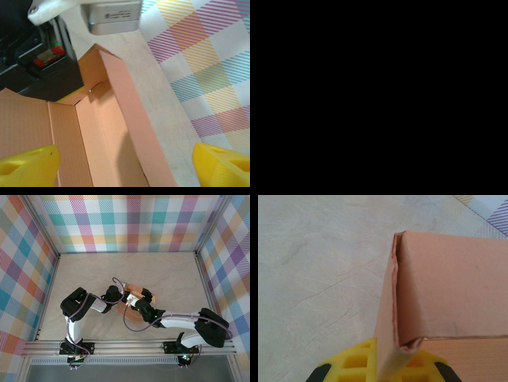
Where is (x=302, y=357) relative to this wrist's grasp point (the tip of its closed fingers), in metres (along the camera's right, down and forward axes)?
(-0.055, 0.012, 0.013)

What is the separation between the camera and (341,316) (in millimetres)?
133

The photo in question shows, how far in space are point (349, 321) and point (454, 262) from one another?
104 mm

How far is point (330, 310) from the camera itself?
5.21 inches

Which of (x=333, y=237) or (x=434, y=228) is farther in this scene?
(x=434, y=228)

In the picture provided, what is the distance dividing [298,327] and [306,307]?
0.060 ft

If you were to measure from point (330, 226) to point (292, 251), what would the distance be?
6.5 centimetres

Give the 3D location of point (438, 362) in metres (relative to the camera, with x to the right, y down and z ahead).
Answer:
(0.024, 0.030, 0.063)

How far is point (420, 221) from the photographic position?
303 mm

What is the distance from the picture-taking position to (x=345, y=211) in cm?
23.4

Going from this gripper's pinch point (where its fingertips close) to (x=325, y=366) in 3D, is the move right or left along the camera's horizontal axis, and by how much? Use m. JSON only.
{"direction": "left", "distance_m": 0.023}

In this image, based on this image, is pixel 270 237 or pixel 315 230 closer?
pixel 270 237

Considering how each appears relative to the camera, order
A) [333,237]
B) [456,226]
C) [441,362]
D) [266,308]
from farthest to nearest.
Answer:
[456,226], [333,237], [266,308], [441,362]

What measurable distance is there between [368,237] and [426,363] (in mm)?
186

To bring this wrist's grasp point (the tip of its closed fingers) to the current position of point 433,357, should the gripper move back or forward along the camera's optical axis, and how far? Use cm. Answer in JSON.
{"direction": "back", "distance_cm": 2.6}

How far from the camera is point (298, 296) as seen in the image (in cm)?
13.0

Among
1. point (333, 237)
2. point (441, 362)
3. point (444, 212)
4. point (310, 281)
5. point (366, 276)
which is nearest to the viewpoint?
point (441, 362)

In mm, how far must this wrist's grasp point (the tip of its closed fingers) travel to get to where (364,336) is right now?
39

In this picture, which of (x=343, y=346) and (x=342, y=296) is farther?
(x=342, y=296)

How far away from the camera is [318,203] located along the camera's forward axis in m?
0.22

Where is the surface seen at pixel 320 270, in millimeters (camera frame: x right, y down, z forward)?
(-61, -19, 154)

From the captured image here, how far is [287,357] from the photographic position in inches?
4.04

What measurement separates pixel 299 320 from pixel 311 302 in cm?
1.8

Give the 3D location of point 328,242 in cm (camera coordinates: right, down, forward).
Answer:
(-6.2, -5.6, 18.1)

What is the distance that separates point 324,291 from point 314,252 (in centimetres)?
5.2

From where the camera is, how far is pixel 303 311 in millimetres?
124

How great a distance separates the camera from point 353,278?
161 millimetres
